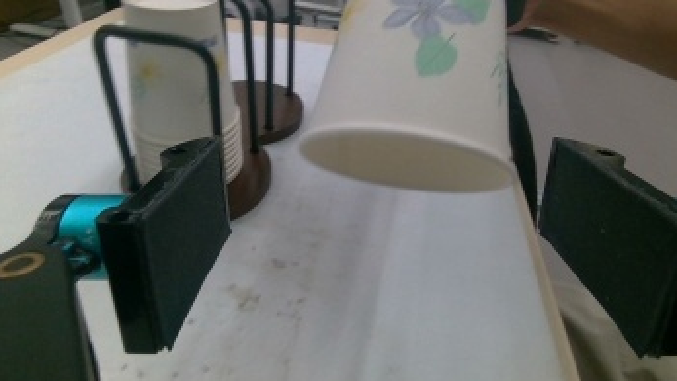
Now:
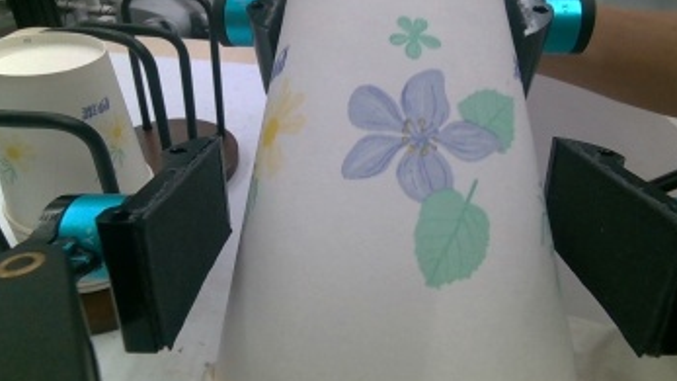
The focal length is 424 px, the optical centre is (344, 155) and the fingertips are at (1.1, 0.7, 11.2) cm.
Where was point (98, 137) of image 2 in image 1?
[213, 63]
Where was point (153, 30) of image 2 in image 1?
out of view
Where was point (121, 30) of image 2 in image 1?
out of view
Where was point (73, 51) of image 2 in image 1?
out of view
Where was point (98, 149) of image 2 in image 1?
[212, 73]
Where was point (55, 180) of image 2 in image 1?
[173, 98]
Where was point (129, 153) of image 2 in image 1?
[228, 89]
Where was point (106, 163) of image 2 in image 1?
[215, 87]
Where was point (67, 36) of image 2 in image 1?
out of view
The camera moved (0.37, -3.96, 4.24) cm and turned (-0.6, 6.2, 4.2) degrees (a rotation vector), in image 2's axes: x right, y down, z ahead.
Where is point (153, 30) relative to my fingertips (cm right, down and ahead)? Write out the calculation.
In image 1: out of view, so can't triangulate
Depth by eye: about 24.6 cm
Right of the camera = (x - centre x) * depth / focal length = (153 - 344) * 24.6 / 424 = -11.1 cm
Down from the camera = (y - centre y) * depth / focal length = (30 - 155) * 24.6 / 424 = -7.3 cm
Offset = (right, down, depth) - fingertips = (-11.1, -7.3, 24.6) - (1.1, 0.7, 11.2) = (-12.2, -8.0, 13.4) cm
Would closing now pinch that exact spot? no
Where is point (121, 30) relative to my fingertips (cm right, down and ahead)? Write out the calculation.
In image 1: out of view, so can't triangulate
Depth by eye: about 23.8 cm
Right of the camera = (x - centre x) * depth / focal length = (121 - 344) * 23.8 / 424 = -12.5 cm
Down from the camera = (y - centre y) * depth / focal length = (30 - 155) * 23.8 / 424 = -7.0 cm
Offset = (right, down, depth) - fingertips = (-12.5, -7.0, 23.8) - (1.1, 0.7, 11.2) = (-13.6, -7.7, 12.6) cm
Would closing now pinch that exact spot? no
